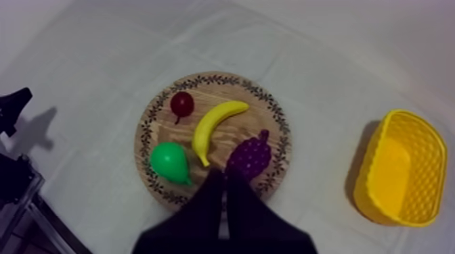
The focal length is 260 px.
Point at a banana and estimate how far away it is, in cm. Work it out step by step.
Pixel: (216, 121)
Opposite edges: (196, 154), (233, 100)
Span in pixels = sqrt((233 - 196)^2 + (154 - 100)^2) = 65 px
True span: about 12.6 cm
Depth = focal length * true span / span in pixels = 260 * 12.6 / 65 = 50.4 cm
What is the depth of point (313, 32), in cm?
61.4
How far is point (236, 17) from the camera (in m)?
0.645
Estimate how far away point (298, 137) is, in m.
0.524
